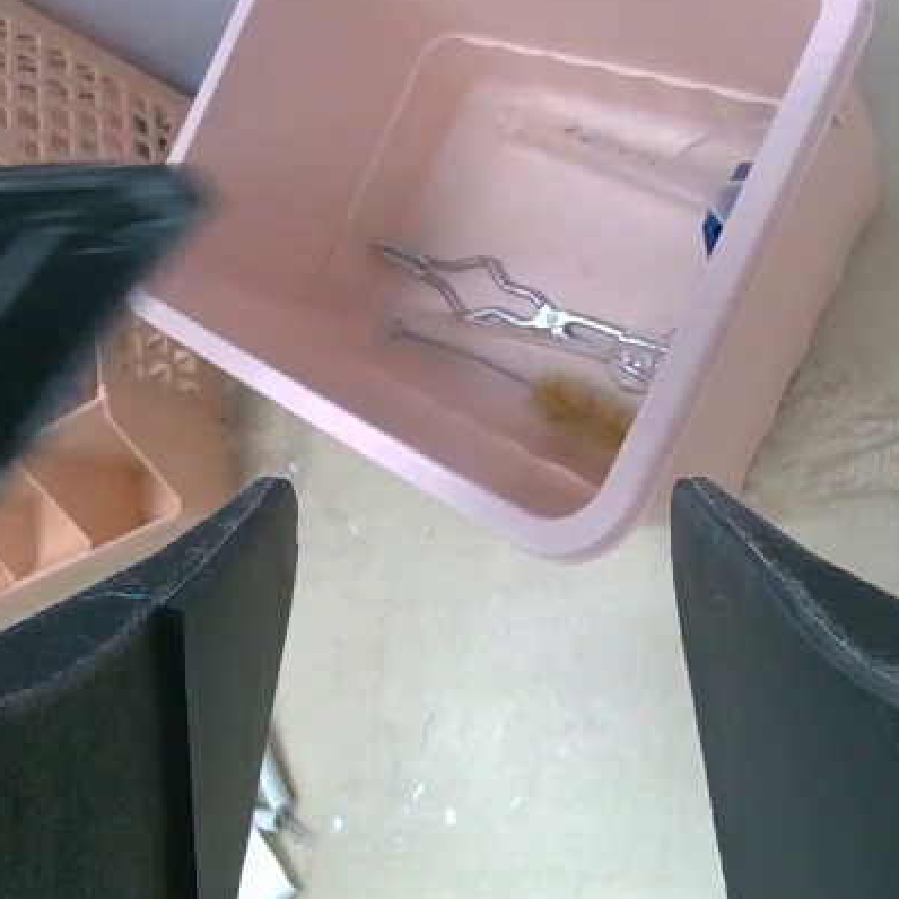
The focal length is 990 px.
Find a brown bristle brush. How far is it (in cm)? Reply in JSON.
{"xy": [577, 405], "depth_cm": 47.3}
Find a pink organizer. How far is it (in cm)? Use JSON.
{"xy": [484, 53], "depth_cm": 52.0}
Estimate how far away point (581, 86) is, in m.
0.49
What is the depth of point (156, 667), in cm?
8.7
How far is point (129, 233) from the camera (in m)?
0.21
